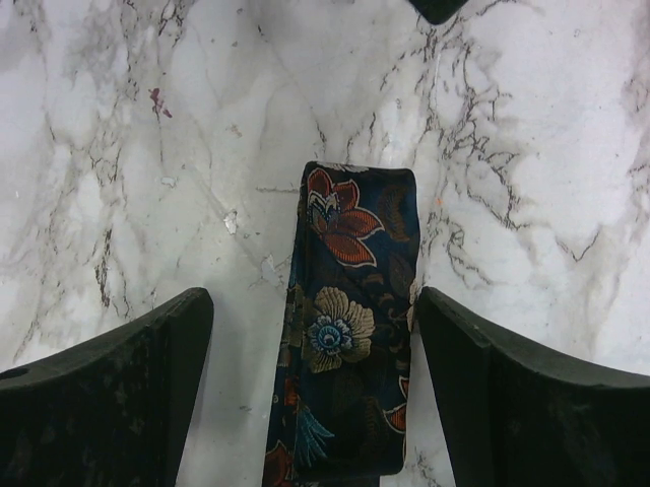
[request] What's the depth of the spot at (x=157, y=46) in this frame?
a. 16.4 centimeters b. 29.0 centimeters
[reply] a
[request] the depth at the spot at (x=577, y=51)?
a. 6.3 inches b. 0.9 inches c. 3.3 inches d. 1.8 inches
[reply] a
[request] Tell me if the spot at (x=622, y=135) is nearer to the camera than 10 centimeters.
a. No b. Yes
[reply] a
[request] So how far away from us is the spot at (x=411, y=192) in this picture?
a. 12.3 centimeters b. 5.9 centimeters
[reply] a
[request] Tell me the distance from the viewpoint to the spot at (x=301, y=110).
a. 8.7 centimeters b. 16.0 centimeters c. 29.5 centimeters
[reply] b
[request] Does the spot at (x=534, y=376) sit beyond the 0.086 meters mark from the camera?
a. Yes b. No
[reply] b
